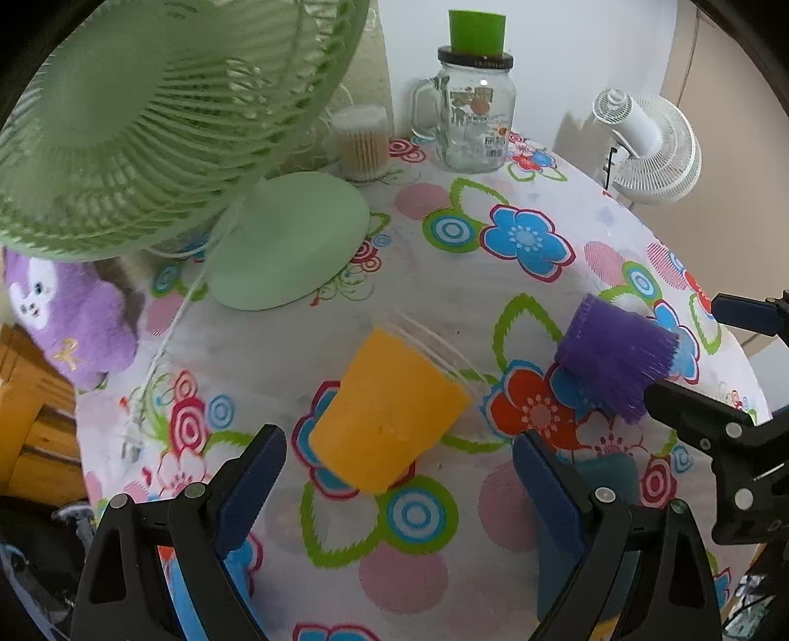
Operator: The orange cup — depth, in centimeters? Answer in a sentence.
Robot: The camera is separated from the orange cup by 13.5 cm.
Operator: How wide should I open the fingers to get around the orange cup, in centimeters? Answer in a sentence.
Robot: Width-wise, the orange cup comes in at 5.9 cm.
